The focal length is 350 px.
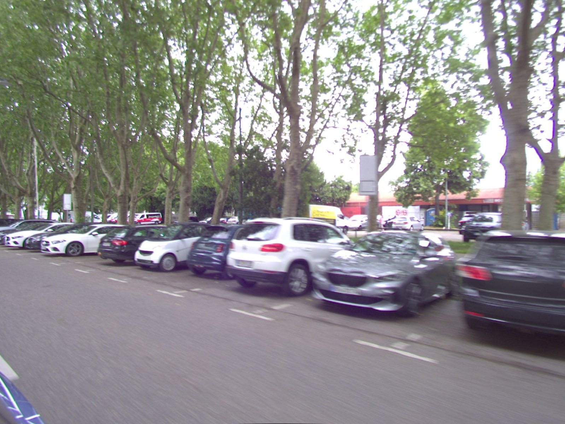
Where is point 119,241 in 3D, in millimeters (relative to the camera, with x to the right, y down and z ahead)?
(-5546, 980, 11985)

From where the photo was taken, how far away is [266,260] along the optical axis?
23.3 feet

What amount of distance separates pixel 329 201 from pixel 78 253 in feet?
111

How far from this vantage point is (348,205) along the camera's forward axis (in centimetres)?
4850

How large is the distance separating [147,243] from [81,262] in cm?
418

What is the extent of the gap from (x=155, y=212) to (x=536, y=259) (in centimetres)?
7732

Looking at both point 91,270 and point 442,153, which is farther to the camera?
point 442,153

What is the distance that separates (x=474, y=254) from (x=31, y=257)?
1695cm

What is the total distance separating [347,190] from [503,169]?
1496 inches

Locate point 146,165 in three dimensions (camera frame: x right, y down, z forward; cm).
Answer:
(-1633, -548, 4239)

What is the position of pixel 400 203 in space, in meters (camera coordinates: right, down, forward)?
(12.49, -0.91, 37.30)

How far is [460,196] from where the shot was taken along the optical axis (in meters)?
40.9

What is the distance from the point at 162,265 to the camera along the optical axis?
424 inches

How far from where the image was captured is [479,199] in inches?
1484

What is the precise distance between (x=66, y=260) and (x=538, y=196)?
34.6 m

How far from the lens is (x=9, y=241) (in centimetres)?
1809

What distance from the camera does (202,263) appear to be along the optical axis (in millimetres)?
9578

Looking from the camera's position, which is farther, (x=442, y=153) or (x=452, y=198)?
(x=452, y=198)

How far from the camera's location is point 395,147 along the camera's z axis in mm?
20473

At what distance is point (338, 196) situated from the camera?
4552 cm

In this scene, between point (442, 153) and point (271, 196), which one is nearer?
point (442, 153)

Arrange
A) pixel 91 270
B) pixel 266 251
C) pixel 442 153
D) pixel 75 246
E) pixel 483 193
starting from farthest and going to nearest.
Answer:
pixel 483 193, pixel 442 153, pixel 75 246, pixel 91 270, pixel 266 251

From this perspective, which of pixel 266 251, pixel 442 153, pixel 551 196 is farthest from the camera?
pixel 551 196
